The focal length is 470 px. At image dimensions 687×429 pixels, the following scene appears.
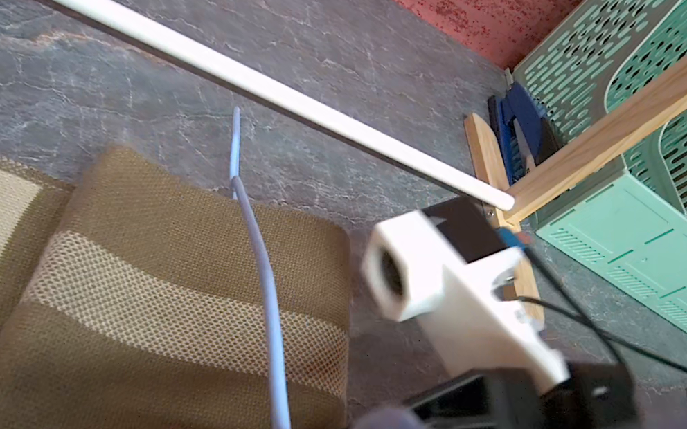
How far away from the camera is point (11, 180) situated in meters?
0.197

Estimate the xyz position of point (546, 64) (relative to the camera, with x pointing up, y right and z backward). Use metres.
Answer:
(0.158, 0.230, -0.583)

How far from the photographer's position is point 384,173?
378 millimetres

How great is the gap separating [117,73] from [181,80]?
4.0cm

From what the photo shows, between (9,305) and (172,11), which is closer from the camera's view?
(9,305)

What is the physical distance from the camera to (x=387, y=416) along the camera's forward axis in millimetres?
72

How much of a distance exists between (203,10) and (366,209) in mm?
185

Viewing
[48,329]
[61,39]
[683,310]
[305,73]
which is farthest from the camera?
[683,310]

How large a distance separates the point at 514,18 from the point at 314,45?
33.1 cm

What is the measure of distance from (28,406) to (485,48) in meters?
0.649

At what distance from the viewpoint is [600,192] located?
1.396ft

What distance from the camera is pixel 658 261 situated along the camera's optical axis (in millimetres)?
473

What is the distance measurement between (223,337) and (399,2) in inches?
19.94

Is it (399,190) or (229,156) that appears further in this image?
(399,190)

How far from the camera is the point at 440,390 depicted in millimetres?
133

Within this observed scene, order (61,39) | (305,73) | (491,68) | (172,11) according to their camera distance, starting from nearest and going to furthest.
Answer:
1. (61,39)
2. (172,11)
3. (305,73)
4. (491,68)

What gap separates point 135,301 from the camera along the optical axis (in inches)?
7.46

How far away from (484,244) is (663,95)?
0.236 m

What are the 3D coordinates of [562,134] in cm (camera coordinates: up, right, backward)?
(6.9, 20.8, -48.1)

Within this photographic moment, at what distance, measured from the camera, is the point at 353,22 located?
0.478 meters

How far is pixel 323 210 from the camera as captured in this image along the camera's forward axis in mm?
318

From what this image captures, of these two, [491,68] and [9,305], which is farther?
[491,68]

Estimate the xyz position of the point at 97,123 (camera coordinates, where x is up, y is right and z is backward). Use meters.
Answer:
(0.046, -0.136, -0.251)
